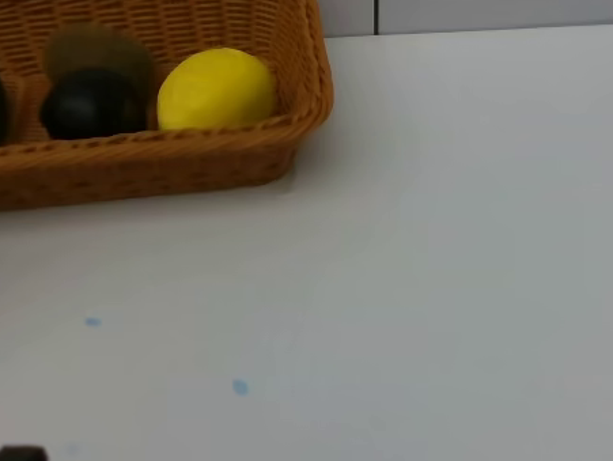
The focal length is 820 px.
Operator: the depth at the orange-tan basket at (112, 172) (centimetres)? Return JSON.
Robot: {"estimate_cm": 51.8}
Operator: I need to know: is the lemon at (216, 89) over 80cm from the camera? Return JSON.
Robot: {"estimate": false}
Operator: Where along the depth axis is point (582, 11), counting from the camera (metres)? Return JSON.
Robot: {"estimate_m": 0.664}
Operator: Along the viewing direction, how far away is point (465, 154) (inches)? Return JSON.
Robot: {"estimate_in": 22.6}
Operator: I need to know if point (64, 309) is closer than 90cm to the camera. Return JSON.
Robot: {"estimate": true}
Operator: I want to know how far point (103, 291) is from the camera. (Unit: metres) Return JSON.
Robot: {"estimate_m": 0.506}
